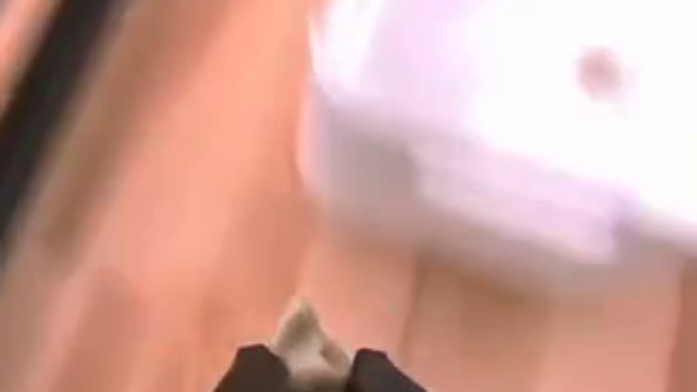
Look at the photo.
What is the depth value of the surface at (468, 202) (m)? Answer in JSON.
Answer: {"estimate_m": 0.224}
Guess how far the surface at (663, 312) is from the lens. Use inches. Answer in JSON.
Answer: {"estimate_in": 10.8}
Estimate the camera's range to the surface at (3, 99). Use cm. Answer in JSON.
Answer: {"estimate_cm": 24.2}
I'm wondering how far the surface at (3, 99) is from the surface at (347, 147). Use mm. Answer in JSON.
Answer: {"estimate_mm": 122}
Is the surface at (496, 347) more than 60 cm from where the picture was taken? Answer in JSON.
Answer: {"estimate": false}
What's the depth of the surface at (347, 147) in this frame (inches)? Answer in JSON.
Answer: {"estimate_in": 8.4}
